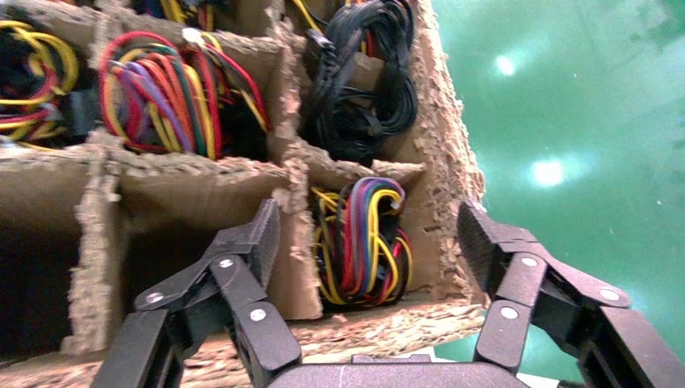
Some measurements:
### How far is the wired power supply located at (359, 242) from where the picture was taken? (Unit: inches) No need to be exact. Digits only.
7

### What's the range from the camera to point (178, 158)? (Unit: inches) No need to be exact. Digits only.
7

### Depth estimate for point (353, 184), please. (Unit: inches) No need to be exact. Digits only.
8

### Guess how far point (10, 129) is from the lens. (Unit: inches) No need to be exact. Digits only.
6

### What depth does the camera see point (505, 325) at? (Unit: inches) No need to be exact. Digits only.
3

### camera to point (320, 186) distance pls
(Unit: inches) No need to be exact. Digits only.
9

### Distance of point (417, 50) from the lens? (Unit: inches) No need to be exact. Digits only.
10

